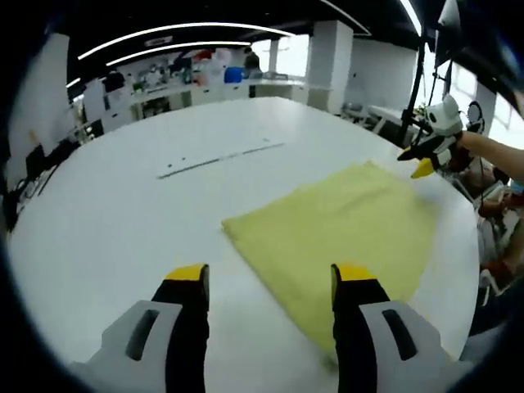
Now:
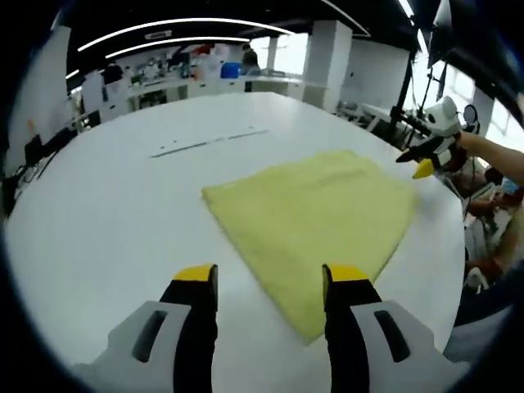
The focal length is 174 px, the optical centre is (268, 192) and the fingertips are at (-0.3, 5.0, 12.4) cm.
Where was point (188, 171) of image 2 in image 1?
[203, 196]
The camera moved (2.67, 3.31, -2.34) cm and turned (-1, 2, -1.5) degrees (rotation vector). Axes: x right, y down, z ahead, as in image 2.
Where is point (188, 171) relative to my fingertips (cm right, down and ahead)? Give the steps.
In image 1: (203, 196)
Lens distortion: too large to triangulate
Depth by eye ≈ 27.3 cm
Right of the camera ≈ -13.6 cm
Down from the camera ≈ -3.6 cm
From the fingertips = (right, down, depth) - fingertips = (-13.6, -3.6, 27.3) - (-0.3, 5.0, 12.4) = (-13.3, -8.6, 14.9) cm
Would closing now pinch that exact spot? no
